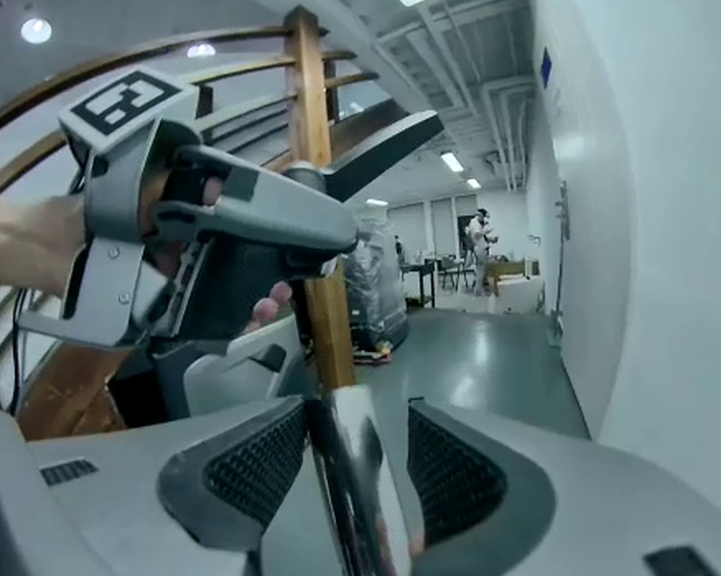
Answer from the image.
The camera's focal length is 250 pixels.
Work out how far the spot at x=316, y=232 is from the camera's viewpoint.
=> That's 13 centimetres.
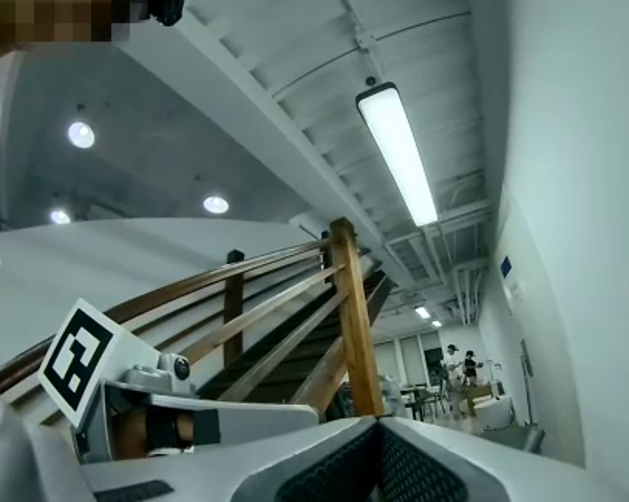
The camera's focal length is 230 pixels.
Work out how far the spot at x=203, y=300 is from the camera's viewpoint.
=> That's 235 centimetres.
